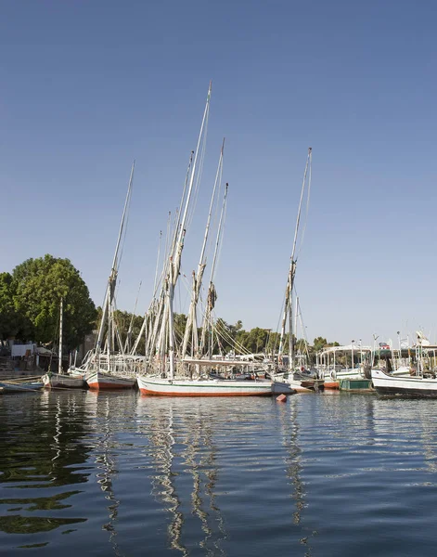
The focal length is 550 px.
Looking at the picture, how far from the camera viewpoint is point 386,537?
324 inches

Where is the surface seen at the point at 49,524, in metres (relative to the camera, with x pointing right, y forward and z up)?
(-2.66, 8.73, -3.86)

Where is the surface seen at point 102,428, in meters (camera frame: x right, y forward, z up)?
(-4.84, 23.16, -6.26)

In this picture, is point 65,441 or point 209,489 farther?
point 65,441

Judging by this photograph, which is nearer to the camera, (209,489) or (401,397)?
(209,489)

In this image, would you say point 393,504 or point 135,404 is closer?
point 393,504

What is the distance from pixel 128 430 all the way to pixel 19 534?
14421mm

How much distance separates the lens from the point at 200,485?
11625 mm

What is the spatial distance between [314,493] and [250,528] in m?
2.91

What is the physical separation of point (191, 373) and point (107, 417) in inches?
1122

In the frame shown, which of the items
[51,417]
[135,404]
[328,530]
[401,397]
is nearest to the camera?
[328,530]

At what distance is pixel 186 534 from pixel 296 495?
3.38 metres

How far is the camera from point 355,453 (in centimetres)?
1664

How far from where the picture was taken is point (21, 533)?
823cm

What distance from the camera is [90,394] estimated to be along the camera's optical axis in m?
54.2

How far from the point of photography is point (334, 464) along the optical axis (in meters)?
14.5

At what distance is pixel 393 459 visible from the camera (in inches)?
619

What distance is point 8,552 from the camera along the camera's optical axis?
7387 millimetres

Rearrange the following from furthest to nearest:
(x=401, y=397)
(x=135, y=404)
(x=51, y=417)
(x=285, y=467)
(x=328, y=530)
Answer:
1. (x=401, y=397)
2. (x=135, y=404)
3. (x=51, y=417)
4. (x=285, y=467)
5. (x=328, y=530)

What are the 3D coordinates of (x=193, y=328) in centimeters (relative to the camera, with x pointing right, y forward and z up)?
(-274, 6056, -542)

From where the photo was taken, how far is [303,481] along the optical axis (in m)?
12.3

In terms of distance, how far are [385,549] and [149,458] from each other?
8.69 meters

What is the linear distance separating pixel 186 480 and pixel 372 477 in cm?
436
